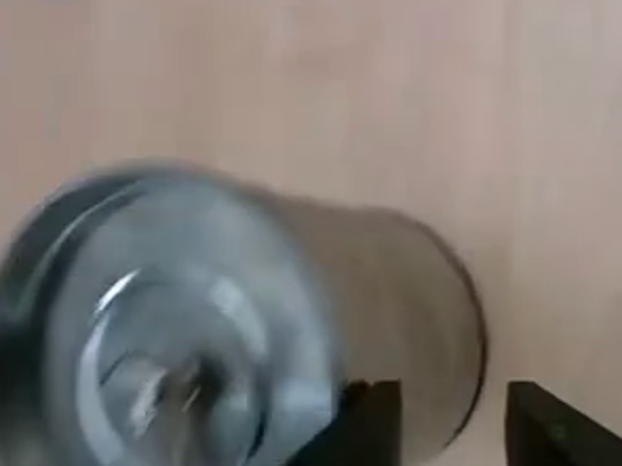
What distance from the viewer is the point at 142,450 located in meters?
0.122

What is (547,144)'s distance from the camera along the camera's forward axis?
6.80 inches

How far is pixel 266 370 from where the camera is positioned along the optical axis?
0.374ft

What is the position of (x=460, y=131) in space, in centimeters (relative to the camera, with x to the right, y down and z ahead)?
(4.1, -2.7, 18.4)

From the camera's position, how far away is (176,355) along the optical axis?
0.121 m

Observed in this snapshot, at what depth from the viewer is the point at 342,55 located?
0.201 m

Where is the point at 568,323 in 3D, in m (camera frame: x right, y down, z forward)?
(0.066, 0.023, 0.167)

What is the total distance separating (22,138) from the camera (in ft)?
0.838

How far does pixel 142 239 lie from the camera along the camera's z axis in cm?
12.6

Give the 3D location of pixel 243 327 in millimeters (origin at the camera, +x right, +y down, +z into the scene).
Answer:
(-11, 16, 117)

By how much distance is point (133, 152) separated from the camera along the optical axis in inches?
9.16

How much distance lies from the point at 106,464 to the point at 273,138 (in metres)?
0.113

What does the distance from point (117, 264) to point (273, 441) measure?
4.4 centimetres

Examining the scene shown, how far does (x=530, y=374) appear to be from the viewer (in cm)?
17.1

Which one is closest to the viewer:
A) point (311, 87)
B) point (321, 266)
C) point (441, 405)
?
point (321, 266)

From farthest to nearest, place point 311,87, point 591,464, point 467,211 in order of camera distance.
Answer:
point 311,87, point 467,211, point 591,464

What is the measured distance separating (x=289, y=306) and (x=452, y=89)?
9.7cm

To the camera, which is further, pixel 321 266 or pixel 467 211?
pixel 467 211

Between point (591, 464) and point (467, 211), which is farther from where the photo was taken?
point (467, 211)

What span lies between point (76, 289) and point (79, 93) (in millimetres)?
132

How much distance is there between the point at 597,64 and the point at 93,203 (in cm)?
12.4

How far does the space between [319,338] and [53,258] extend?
0.054 metres

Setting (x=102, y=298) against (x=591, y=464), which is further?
(x=102, y=298)
